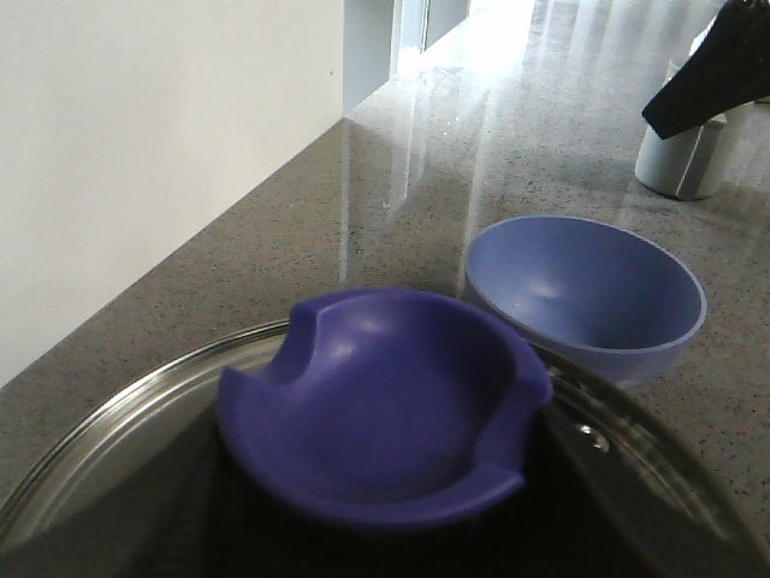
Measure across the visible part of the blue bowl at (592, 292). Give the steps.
Actual size: about 14.6 cm
Opposite edges: (478, 235), (690, 341)
Size in the image = sqrt((690 - 478)^2 + (341 - 235)^2) = 237 px
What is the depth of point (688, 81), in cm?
32.2
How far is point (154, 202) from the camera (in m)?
0.451
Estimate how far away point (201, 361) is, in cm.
18.7
